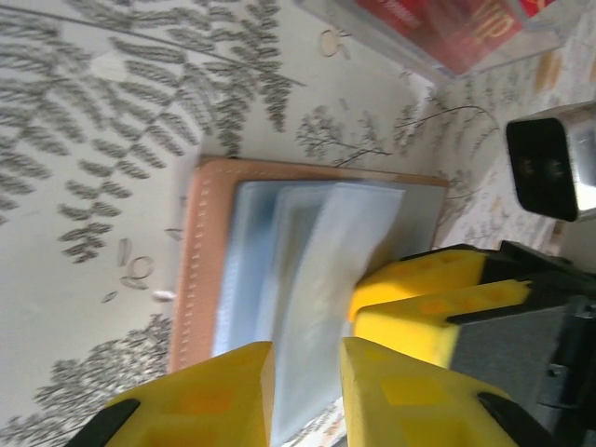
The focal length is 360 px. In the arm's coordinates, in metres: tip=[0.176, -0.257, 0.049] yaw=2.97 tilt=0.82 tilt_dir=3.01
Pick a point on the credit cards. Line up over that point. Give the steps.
Credit cards: pixel (438, 23)
Going straight down, the gripper lands at: (231, 304)
Offset right in the image ≈ 0.083 m
Offset up in the image ≈ 0.080 m
Image right, in the arm's axes = (cos(yaw), sin(yaw)) = (cos(2.97), sin(2.97)) = (-0.985, 0.171)
Image up, in the arm's axes = (-sin(yaw), cos(yaw)) = (-0.171, -0.985)
Move = offset right × image right + offset up × image up = 0.083 × (-0.985, 0.171) + 0.080 × (-0.171, -0.985) = (-0.095, -0.065) m
New position = tip + move = (0.176, -0.257) + (-0.095, -0.065) = (0.081, -0.322) m
Length of the move = √((-0.095)² + (-0.065)²) = 0.115 m
Lined up before moving (within 0.02 m)? 0.115 ≥ 0.02, so no
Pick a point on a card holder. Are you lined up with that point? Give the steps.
Card holder: pixel (200, 270)
Going straight down, the gripper lands at: (231, 304)
Offset right in the image ≈ -0.008 m
Offset up in the image ≈ 0.016 m
Image right, in the arm's axes = (cos(yaw), sin(yaw)) = (cos(2.97), sin(2.97)) = (-0.985, 0.171)
Image up, in the arm's axes = (-sin(yaw), cos(yaw)) = (-0.171, -0.985)
Move = offset right × image right + offset up × image up = -0.008 × (-0.985, 0.171) + 0.016 × (-0.171, -0.985) = (0.005, -0.017) m
New position = tip + move = (0.176, -0.257) + (0.005, -0.017) = (0.181, -0.274) m
Length of the move = √(0.005² + (-0.017)²) = 0.018 m
Lined up (within 0.02 m)? 0.018 < 0.02, so yes
